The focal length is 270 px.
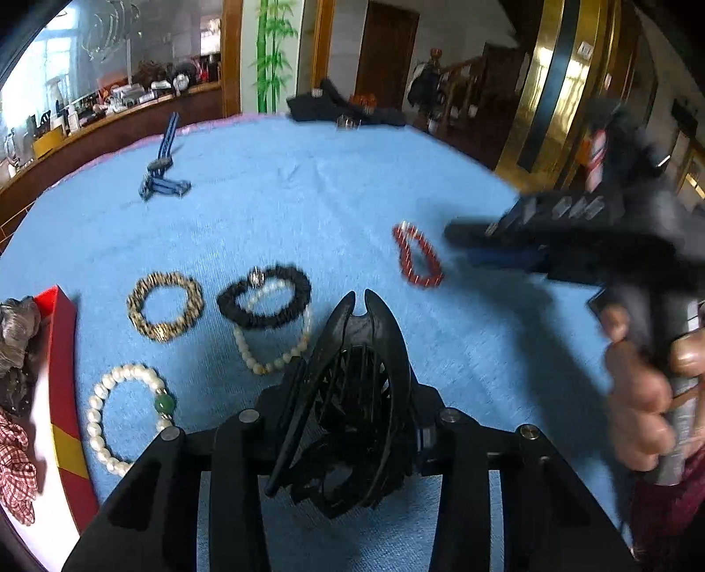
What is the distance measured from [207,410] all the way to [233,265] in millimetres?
109

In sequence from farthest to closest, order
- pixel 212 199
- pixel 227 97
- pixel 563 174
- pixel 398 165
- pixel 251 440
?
pixel 563 174, pixel 227 97, pixel 398 165, pixel 212 199, pixel 251 440

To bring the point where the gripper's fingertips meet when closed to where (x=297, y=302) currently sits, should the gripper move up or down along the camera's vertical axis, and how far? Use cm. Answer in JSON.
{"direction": "up", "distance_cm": 2.9}

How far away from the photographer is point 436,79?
1952mm

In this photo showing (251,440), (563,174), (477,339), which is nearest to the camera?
(251,440)

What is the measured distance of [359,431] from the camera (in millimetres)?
89

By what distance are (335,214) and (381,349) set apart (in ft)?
0.561

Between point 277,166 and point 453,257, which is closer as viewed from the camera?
point 453,257

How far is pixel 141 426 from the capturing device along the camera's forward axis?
10.4 centimetres

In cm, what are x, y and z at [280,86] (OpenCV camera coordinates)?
(-23.1, -68.5, 67.5)

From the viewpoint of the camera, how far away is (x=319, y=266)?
198 millimetres

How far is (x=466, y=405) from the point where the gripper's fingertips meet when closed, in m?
0.075

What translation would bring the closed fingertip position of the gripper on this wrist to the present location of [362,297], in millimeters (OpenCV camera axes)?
(9, -33, 53)

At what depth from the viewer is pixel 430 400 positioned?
0.088 m

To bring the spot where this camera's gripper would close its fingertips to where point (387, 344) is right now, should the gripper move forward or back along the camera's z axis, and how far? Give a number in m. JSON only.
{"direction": "back", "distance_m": 0.021}

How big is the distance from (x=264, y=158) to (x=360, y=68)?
4.401 meters

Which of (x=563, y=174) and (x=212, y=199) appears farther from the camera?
(x=563, y=174)

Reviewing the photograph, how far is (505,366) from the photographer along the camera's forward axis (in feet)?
0.515

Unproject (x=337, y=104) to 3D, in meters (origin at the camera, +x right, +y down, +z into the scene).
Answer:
(-0.026, -0.399, 0.468)

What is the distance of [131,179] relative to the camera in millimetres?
277

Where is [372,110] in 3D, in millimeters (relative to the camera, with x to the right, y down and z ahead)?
(48, -392, 478)

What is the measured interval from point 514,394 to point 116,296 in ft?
0.974

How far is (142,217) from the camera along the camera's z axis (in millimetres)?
220

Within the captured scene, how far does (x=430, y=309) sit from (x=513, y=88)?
3.194 metres

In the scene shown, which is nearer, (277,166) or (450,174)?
(277,166)

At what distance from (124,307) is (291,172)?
0.236 meters

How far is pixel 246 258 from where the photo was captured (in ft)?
0.640
